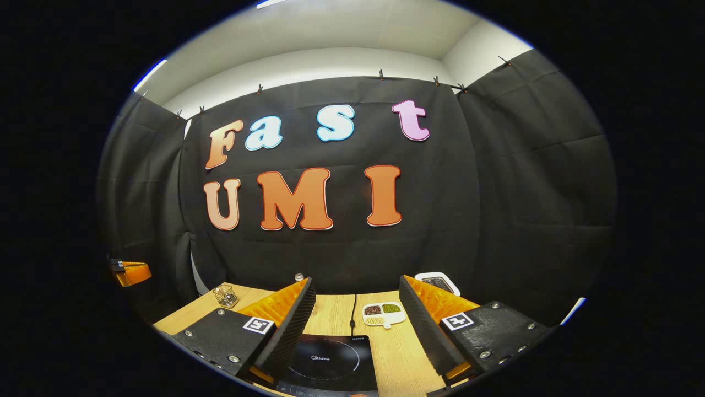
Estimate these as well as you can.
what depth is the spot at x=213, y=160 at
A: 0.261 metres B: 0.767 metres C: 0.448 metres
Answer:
B
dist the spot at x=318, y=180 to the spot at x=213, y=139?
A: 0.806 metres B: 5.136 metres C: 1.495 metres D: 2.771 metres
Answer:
A
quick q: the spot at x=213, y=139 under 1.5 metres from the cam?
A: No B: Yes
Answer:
B
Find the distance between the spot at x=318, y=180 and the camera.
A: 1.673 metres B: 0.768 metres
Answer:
B
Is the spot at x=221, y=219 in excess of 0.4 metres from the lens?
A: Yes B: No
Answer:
A
